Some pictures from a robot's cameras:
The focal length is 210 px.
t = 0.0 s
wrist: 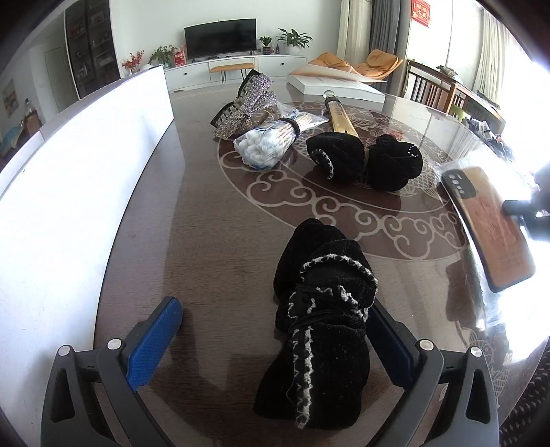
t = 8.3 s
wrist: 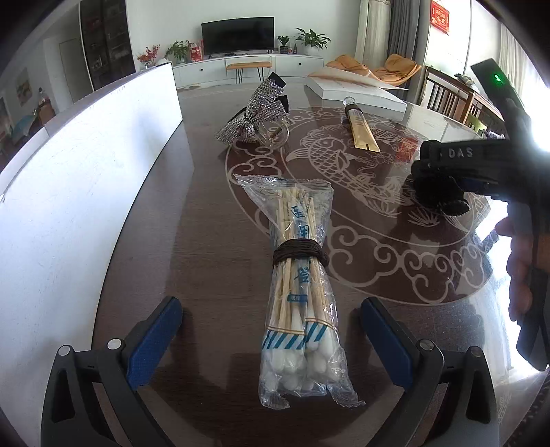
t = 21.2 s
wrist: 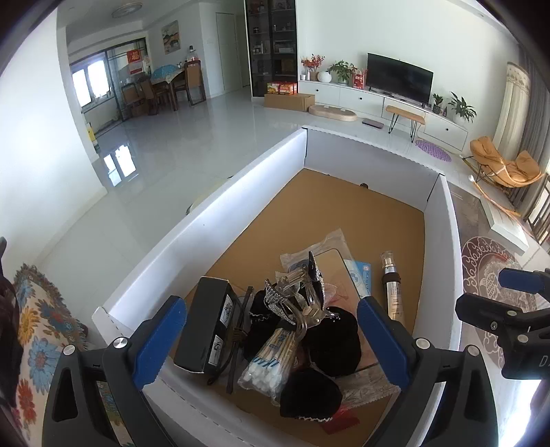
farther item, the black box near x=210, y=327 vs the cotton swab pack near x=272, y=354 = The black box
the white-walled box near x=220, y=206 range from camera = 269 mm
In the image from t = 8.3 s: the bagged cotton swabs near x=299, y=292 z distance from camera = 90 mm
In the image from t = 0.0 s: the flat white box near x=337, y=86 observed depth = 349 mm
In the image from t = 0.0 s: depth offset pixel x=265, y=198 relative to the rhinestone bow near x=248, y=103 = -27 mm
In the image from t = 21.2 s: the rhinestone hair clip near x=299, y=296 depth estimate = 166 mm
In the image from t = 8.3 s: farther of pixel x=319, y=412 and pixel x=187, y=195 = Pixel x=187, y=195
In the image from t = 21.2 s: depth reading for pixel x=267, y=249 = 318 mm
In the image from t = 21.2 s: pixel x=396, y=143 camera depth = 1811 mm
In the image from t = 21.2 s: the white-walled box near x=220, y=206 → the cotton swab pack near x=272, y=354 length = 190 mm
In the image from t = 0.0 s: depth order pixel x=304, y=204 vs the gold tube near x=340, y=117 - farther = The gold tube near x=340, y=117
